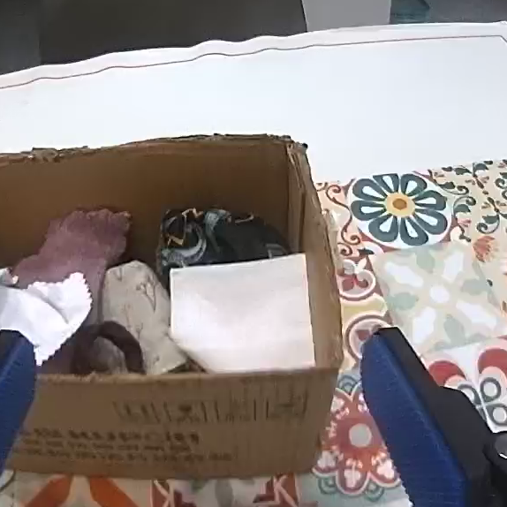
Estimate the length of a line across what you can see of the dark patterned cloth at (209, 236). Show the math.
True size ≈ 7.1 cm
Endpoints: (159, 245), (272, 225)
Size in pixels = √((272 - 159)² + (245 - 225)²) = 115 px
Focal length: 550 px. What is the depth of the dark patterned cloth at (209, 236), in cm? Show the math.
Distance from the camera = focal length · true size / size in pixels = 550 · 7.1 / 115 = 34.0 cm
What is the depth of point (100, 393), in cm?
21.0
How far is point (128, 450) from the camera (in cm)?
26.3
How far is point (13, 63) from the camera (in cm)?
225.7
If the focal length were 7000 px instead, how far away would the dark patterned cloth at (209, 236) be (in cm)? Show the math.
Distance from the camera = focal length · true size / size in pixels = 7000 · 7.1 / 115 = 432.2 cm
